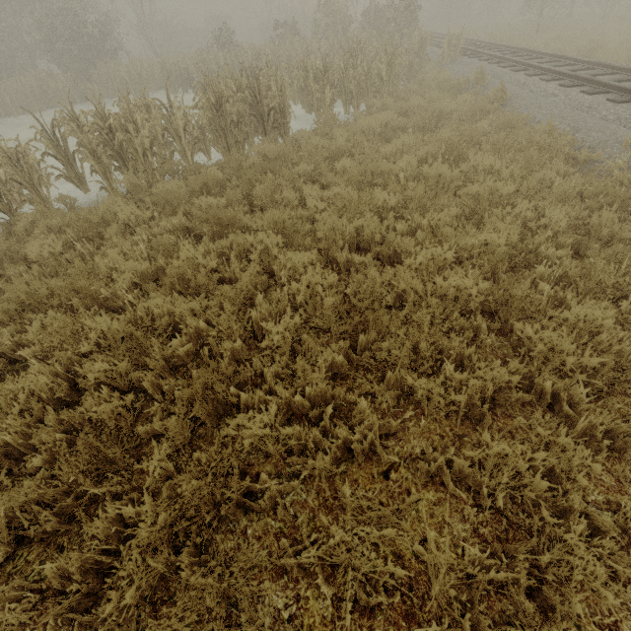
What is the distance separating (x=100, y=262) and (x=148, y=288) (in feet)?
2.34

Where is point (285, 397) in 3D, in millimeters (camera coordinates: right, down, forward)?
(-286, 782, 2998)

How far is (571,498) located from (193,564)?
8.97 feet

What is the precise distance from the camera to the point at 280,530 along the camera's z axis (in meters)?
2.49

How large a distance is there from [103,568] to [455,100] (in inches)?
508

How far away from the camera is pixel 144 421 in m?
3.30

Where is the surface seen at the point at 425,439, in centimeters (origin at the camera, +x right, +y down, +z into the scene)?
(96, 108, 276)

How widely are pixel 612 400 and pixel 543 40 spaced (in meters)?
22.3

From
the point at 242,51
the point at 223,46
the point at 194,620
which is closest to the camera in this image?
the point at 194,620

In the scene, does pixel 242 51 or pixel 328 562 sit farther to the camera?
pixel 242 51

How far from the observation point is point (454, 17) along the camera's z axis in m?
33.3

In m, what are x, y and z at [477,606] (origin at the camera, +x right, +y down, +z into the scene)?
(0.97, 1.74, 1.89)

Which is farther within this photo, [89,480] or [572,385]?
[572,385]

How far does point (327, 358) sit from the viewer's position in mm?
3283

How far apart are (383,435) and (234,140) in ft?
27.2

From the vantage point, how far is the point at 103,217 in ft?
18.9

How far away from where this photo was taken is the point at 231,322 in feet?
12.1

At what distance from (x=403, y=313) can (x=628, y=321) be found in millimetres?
2586

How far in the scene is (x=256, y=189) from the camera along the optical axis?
6.12 meters

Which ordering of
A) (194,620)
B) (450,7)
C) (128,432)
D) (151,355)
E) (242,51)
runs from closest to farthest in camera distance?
(194,620) < (128,432) < (151,355) < (242,51) < (450,7)

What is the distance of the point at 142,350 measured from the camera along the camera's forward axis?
3.61 meters

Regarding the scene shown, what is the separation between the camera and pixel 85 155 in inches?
354

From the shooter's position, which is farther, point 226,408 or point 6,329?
point 6,329
